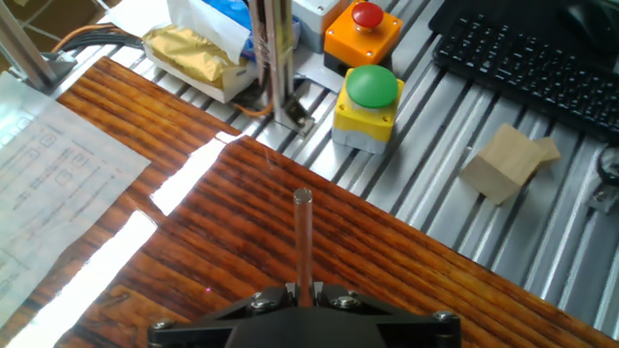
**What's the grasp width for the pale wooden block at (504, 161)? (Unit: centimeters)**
5.7 cm

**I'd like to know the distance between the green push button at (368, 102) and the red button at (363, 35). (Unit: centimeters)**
11.8 cm

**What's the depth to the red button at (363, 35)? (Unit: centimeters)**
55.7 cm

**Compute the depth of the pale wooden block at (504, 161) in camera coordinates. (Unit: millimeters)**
492 mm

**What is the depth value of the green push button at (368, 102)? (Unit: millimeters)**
489 mm

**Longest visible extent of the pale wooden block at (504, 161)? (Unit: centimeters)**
8.0 cm

